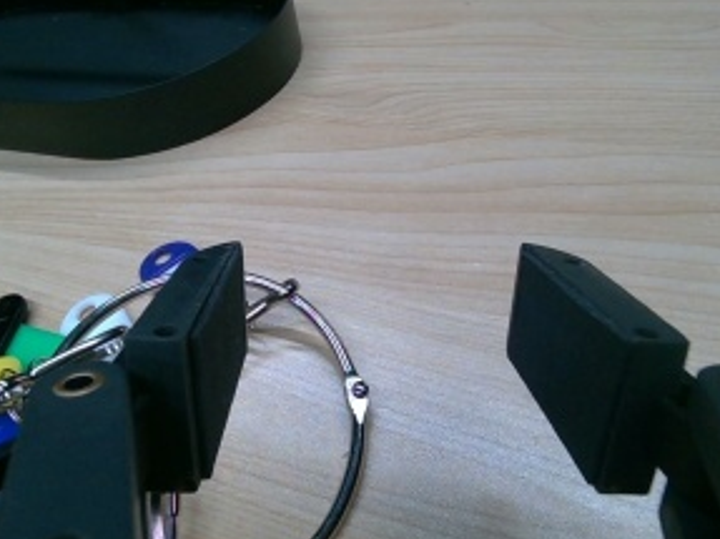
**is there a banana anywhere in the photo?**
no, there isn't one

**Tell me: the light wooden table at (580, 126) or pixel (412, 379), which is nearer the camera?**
pixel (412, 379)

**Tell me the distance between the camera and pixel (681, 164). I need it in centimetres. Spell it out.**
nineteen centimetres

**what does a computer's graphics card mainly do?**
renders images for the screen

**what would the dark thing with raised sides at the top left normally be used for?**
holding or carrying things

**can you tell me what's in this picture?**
two black gripper jaws are open over a light wood-grain surface, with a large metal ring, some small colourful items and part of a dark tray in view.

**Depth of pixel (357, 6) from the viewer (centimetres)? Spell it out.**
thirty-one centimetres

